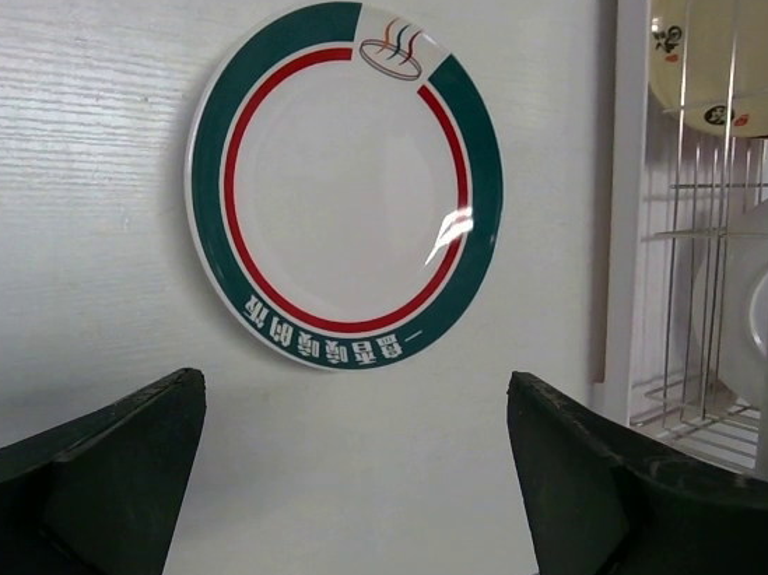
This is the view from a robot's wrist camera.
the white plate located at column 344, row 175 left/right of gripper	left
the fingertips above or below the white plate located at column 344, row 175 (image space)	below
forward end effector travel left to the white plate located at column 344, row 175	18cm
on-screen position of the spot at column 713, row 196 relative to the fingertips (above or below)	above
